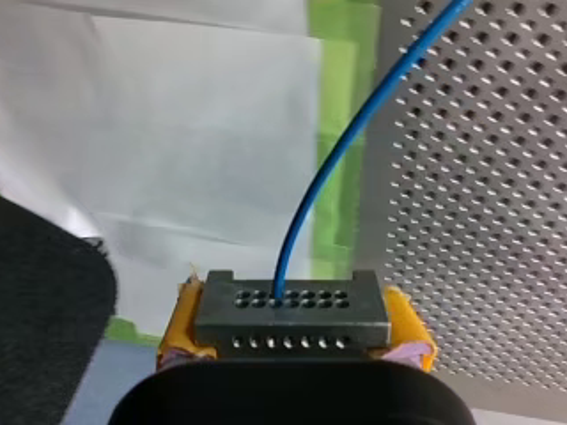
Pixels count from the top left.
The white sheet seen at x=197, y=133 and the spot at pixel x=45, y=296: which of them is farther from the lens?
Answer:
the spot at pixel x=45, y=296
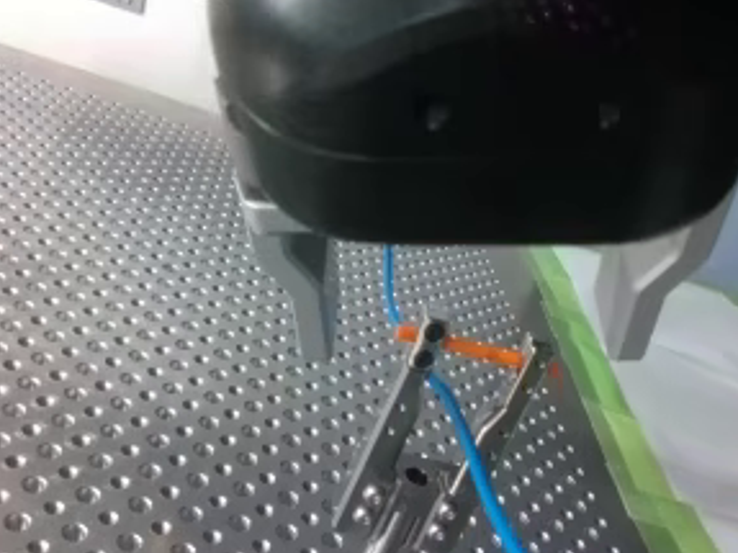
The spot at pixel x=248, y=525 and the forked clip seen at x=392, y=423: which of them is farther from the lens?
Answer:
the spot at pixel x=248, y=525
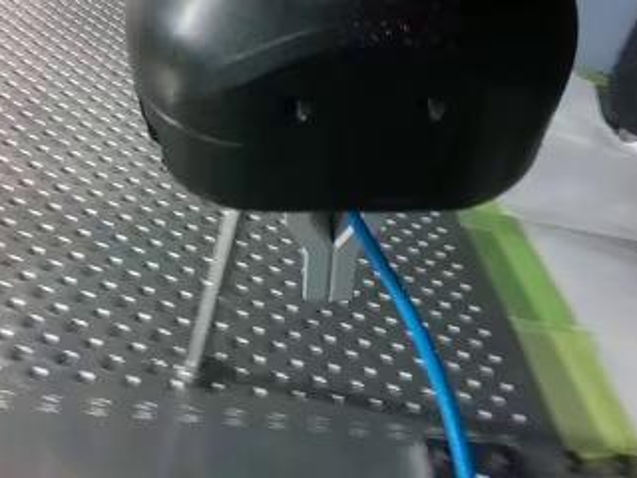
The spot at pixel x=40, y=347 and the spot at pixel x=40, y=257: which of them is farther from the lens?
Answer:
the spot at pixel x=40, y=257
